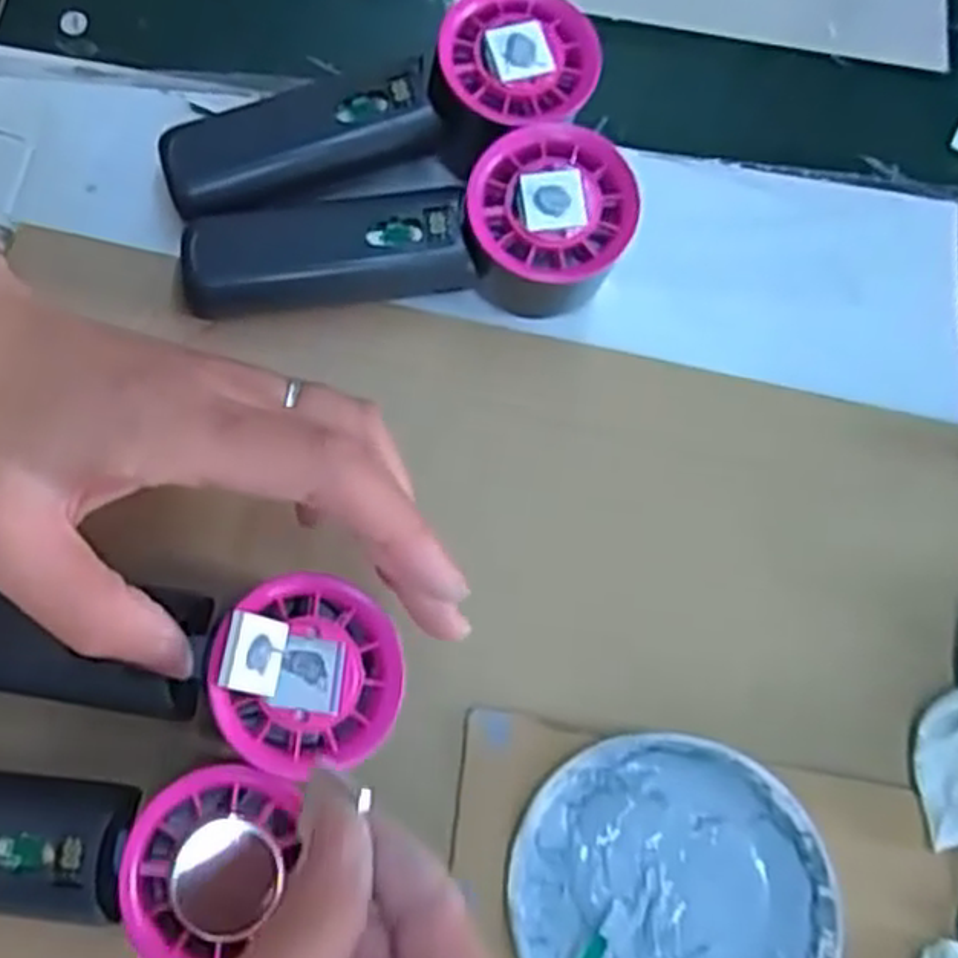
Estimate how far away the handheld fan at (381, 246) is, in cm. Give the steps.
Endpoints: (184, 229), (637, 226)
True size ~ 16.1 cm
Size in the image = sqrt((637 - 184)**2 + (229 - 226)**2) = 453 px
Focal length ~ 1010 px
Depth = focal length * true size / size in the image = 1010 * 16.1 / 453 = 35.9 cm
